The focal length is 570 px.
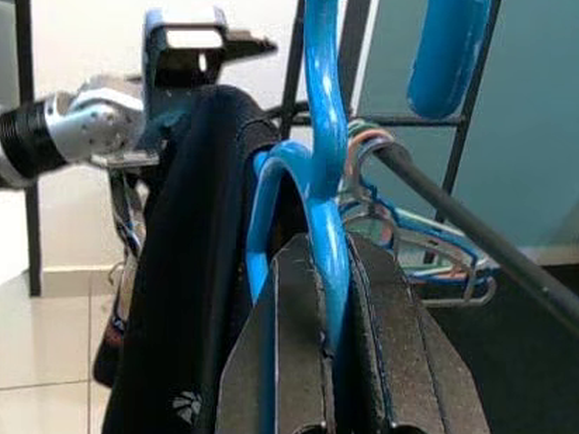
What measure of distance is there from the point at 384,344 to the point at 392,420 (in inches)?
0.42

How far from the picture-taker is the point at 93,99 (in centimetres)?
38.3

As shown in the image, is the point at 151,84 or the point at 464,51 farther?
the point at 151,84

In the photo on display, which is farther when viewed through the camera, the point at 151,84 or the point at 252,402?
the point at 151,84

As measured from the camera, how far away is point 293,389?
2.69 inches

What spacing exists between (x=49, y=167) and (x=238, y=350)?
1.240 ft

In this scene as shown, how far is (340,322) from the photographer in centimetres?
7.9

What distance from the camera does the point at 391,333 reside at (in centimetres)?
7.6

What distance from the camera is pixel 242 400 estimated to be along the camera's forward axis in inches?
2.75

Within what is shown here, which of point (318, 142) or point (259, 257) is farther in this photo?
point (259, 257)

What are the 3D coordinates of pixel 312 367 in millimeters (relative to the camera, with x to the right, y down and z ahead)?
(3, 18, 71)

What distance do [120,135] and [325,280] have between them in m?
0.334

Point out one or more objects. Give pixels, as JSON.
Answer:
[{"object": "blue hanger", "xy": [323, 97]}]

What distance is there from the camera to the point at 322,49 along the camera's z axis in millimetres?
93

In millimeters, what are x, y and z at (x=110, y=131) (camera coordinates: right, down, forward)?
(-123, -59, 385)

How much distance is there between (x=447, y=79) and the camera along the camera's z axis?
0.235 ft

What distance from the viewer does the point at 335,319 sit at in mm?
79

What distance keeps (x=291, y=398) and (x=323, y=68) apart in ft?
0.171
